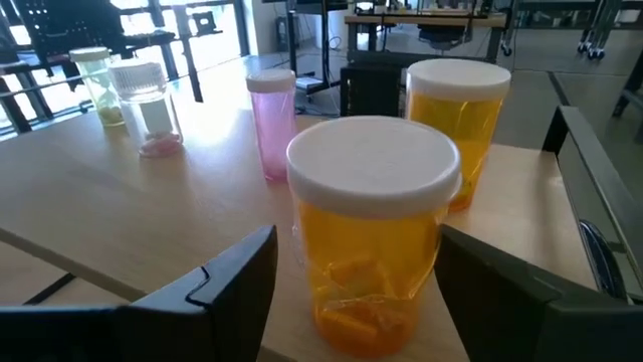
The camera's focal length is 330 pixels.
To pan the camera from the pale bottle at (149, 108) toward the pink bottle at (272, 122), which way should it not turn, left or right? left
A curtain drawn sideways across the camera's view hides the pale bottle at (149, 108) sooner than the pink bottle at (272, 122). Was it drawn from the left or right? left
Would the pale bottle at (149, 108) take up less of the picture if it were relocated to the orange bottle at (373, 225)'s position? no
A curtain drawn across the picture starting from the left side would cover which first, the yellow-green bottle at (92, 85) or the orange bottle at (373, 225)? the yellow-green bottle
If this photo were rotated a quarter turn clockwise, would the orange bottle at (373, 225) end up above or below the yellow-green bottle at (92, 85)? below
To make 'the orange bottle at (373, 225) is ___ the camera than the pink bottle at (272, 122)' true, which would you put in the blank, farther from or closer to? closer to
